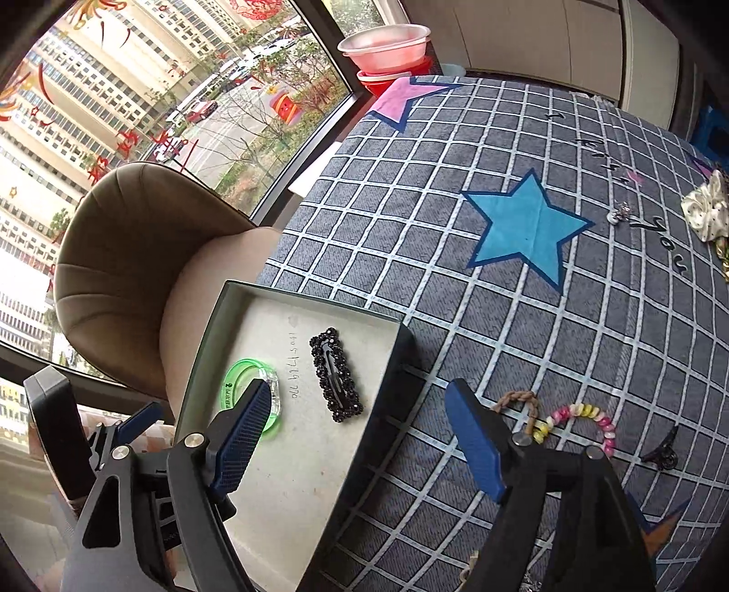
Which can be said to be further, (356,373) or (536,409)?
(356,373)

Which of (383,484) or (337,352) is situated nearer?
(383,484)

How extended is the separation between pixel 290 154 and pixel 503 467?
128.5cm

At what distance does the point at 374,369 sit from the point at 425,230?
13.6 cm

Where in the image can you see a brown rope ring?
(517, 401)

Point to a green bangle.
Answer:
[228,388]

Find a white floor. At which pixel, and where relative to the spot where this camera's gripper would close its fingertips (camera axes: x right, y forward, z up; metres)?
[291, 477], offset (-0.061, 0.089, -0.117)

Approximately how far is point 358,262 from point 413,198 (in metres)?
0.090

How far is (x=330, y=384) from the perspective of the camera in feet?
0.747

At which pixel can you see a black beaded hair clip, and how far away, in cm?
[335, 380], 22.8 cm

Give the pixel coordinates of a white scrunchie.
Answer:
(705, 210)

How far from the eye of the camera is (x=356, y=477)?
193 millimetres

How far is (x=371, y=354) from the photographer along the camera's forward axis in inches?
9.09

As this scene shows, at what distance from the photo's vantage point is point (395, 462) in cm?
19.5

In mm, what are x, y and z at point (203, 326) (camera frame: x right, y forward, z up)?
(-331, 539, -35)

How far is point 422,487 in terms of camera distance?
17.9 centimetres

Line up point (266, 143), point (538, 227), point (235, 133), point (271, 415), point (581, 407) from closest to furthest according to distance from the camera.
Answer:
point (581, 407), point (538, 227), point (271, 415), point (235, 133), point (266, 143)

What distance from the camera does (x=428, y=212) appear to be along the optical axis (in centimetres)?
25.8

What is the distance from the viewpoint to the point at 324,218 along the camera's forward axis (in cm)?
31.1

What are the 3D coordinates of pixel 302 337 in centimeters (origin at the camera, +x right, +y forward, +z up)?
(-5.2, 26.3, -2.5)

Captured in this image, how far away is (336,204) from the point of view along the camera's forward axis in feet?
1.028

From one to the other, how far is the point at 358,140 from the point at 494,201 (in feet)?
0.709
